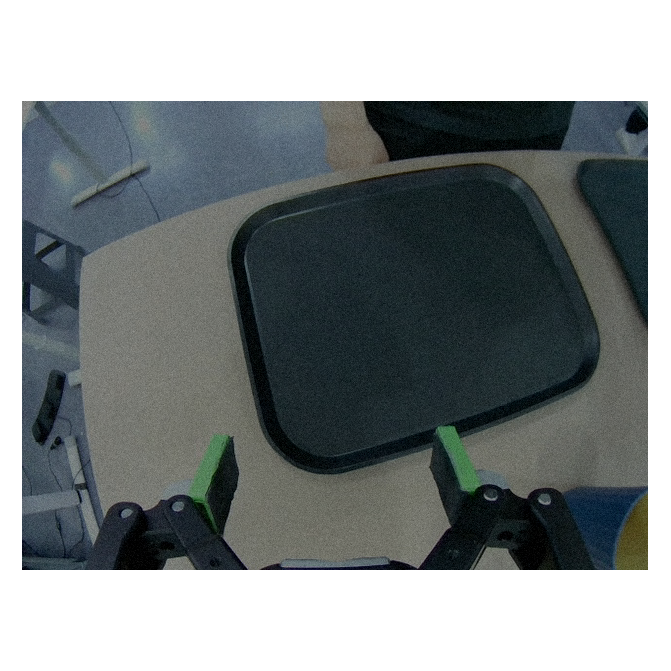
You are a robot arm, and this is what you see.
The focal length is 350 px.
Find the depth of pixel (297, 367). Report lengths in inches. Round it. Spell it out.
Twelve inches
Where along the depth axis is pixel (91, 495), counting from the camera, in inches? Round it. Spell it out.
Forty-two inches
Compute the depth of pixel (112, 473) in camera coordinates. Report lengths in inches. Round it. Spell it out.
Twelve inches
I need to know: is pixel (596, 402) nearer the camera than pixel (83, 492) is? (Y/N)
Y
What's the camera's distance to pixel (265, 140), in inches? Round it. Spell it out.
Fifty-seven inches
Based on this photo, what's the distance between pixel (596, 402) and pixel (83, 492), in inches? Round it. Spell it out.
Sixty-two inches
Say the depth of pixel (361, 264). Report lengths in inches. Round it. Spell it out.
Thirteen inches
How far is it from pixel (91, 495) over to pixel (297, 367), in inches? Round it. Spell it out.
Fifty-three inches
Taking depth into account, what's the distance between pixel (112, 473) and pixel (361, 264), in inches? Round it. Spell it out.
Thirteen inches
